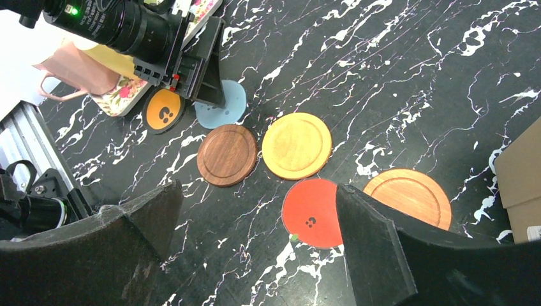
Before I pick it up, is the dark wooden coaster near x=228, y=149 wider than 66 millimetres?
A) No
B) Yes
B) Yes
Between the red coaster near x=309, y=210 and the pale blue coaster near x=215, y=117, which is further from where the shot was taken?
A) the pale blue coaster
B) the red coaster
A) the pale blue coaster
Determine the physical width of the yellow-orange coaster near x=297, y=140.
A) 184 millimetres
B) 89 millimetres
B) 89 millimetres
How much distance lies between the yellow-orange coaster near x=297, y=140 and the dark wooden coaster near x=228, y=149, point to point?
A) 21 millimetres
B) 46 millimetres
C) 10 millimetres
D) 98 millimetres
D) 98 millimetres
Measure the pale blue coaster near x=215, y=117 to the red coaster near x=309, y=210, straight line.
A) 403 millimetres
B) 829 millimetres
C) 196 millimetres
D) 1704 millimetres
C) 196 millimetres
